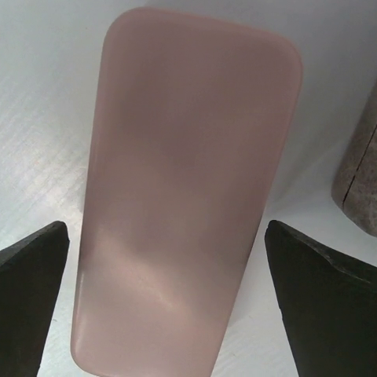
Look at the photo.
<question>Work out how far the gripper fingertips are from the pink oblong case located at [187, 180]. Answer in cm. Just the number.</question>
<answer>3.5</answer>
